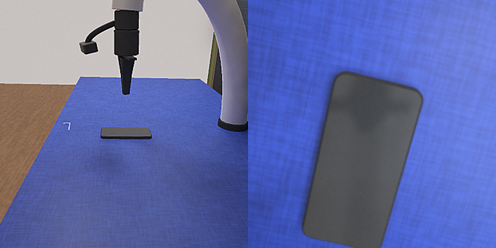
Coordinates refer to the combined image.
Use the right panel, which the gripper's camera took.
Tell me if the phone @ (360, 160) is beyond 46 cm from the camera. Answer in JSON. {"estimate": false}
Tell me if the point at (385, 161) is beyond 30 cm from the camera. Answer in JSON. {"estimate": false}
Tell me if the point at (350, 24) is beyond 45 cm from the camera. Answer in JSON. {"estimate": false}
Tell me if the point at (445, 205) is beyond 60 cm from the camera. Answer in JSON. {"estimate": false}
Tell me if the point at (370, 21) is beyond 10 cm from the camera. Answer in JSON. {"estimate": true}
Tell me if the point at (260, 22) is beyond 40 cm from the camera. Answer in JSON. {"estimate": false}
